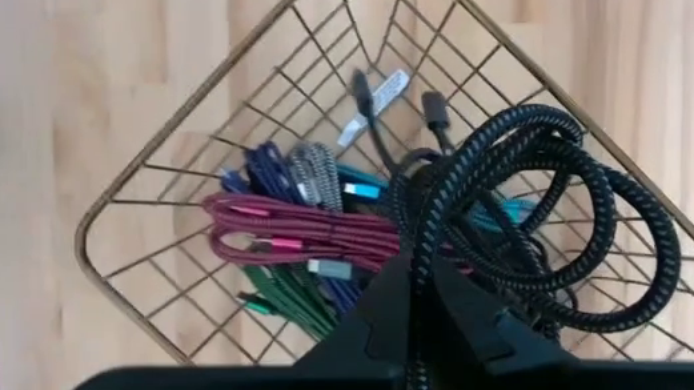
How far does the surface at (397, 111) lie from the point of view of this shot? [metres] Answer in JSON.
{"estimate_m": 0.319}
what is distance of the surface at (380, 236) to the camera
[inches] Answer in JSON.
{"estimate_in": 10.5}
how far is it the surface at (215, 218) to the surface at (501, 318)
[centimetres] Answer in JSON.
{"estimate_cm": 23.1}
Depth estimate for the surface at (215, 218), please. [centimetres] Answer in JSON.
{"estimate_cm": 27.5}
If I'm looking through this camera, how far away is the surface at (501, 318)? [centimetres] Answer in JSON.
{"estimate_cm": 7.0}
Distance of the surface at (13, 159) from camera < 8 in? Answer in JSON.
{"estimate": false}
